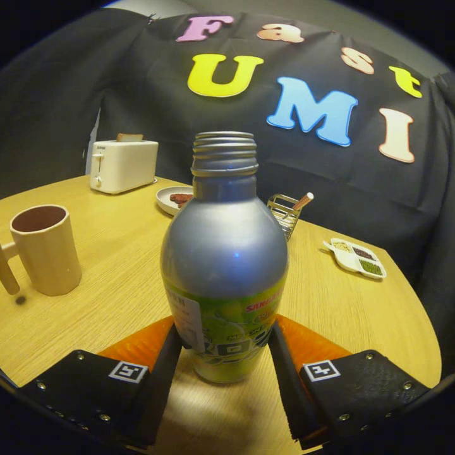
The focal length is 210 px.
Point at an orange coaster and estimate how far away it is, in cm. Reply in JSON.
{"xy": [146, 344], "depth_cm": 9.6}
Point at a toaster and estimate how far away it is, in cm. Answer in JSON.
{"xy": [123, 164], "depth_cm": 52.1}
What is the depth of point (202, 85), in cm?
64.6
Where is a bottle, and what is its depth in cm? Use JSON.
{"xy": [224, 253], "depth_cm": 7.7}
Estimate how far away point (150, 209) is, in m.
0.478
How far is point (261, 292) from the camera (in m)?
0.084
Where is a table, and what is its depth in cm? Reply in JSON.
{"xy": [121, 278], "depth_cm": 25.4}
